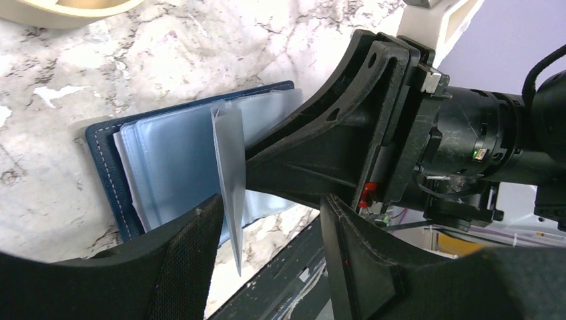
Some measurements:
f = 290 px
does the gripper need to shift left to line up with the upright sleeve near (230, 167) Yes
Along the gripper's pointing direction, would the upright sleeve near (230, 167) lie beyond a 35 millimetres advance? No
